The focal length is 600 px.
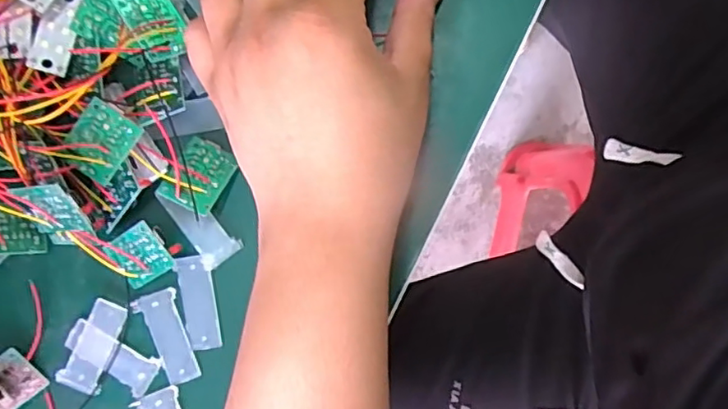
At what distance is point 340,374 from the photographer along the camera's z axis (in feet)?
0.781

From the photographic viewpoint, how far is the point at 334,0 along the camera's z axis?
0.765 ft

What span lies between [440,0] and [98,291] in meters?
0.224

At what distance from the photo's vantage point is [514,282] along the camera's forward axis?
0.476 metres

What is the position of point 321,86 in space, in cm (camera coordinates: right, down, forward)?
(-1.6, -4.5, 23.4)

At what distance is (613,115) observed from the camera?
0.504 metres

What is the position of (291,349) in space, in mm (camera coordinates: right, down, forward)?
(-29, 58, 239)

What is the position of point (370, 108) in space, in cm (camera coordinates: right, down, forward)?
(0.3, -3.8, 24.1)

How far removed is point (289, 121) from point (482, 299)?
0.287 m

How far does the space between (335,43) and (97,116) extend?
0.127 meters

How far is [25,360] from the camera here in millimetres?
311

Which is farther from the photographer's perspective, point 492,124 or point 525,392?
point 492,124

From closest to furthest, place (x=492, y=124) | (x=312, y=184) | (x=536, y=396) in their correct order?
(x=312, y=184), (x=536, y=396), (x=492, y=124)

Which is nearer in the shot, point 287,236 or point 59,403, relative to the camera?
point 287,236

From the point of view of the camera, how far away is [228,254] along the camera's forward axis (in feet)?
1.004

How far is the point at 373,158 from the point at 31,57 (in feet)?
0.562

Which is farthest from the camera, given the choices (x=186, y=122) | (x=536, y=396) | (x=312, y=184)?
(x=536, y=396)

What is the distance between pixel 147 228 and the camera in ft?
0.946

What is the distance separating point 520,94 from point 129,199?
81.5cm

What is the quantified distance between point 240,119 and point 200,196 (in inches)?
1.90

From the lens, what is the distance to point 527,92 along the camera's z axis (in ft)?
3.248

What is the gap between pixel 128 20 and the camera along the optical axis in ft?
0.928

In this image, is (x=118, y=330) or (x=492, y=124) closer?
(x=118, y=330)
